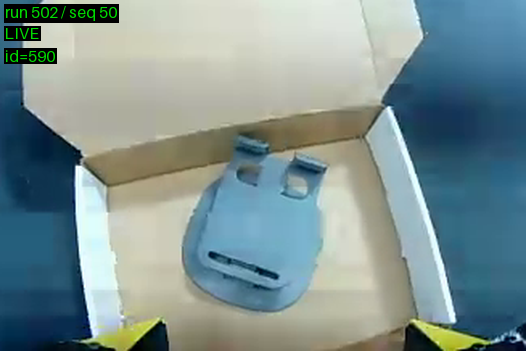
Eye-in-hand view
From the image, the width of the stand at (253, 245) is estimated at 8.1 cm.
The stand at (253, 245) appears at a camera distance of 19.0 cm.
